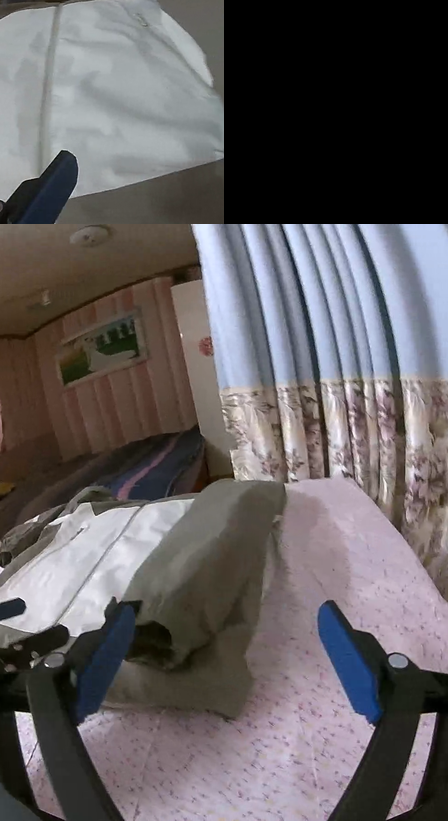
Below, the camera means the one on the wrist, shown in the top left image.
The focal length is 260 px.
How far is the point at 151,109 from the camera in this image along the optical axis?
28.2cm

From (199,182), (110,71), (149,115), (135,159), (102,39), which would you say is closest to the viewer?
(199,182)

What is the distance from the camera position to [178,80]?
30.8cm

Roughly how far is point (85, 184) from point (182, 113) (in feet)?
0.413

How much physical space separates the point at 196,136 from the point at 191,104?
1.84 inches

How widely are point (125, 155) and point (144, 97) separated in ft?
0.255

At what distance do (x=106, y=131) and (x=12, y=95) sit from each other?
144mm

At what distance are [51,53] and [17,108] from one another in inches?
4.15

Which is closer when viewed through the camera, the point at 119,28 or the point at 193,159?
the point at 193,159

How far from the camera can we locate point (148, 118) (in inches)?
10.90

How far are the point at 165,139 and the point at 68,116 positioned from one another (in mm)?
108

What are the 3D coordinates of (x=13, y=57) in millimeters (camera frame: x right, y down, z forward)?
(-161, -80, 397)

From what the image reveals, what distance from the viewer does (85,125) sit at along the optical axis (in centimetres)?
27.6

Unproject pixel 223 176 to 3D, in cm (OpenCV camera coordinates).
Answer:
(8.9, 5.6, 20.3)

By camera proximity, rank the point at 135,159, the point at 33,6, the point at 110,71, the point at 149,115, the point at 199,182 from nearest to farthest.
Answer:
the point at 199,182
the point at 135,159
the point at 149,115
the point at 110,71
the point at 33,6

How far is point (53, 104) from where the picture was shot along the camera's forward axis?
306mm

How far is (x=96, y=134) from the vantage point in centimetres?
26.9

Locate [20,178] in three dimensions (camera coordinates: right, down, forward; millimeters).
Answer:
(-90, 64, 238)

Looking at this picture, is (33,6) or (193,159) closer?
(193,159)

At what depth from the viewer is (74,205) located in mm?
209

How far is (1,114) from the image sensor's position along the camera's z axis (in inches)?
12.03

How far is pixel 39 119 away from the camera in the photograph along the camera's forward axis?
0.294 metres

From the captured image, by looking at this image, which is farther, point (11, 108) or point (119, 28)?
point (119, 28)
